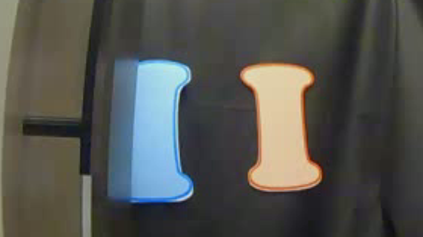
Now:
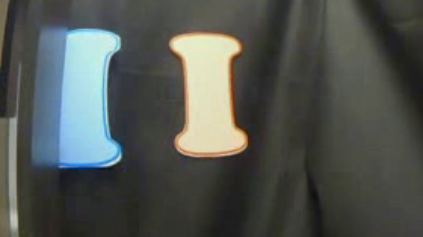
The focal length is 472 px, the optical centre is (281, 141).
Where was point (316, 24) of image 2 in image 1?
[388, 53]
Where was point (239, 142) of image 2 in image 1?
[313, 176]
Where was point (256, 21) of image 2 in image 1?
[327, 51]
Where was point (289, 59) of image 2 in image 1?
[362, 89]
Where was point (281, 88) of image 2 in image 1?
[355, 119]
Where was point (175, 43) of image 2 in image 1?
[247, 74]
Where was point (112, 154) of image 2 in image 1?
[184, 189]
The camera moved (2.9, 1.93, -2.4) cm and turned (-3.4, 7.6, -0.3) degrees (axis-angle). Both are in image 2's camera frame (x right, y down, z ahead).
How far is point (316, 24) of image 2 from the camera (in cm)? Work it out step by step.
In image 1: (388, 53)
Lens distortion: too large to triangulate
Depth ~ 118.3 cm
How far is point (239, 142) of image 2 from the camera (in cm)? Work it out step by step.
In image 1: (313, 176)
Lens distortion: too large to triangulate
Depth ~ 106.4 cm
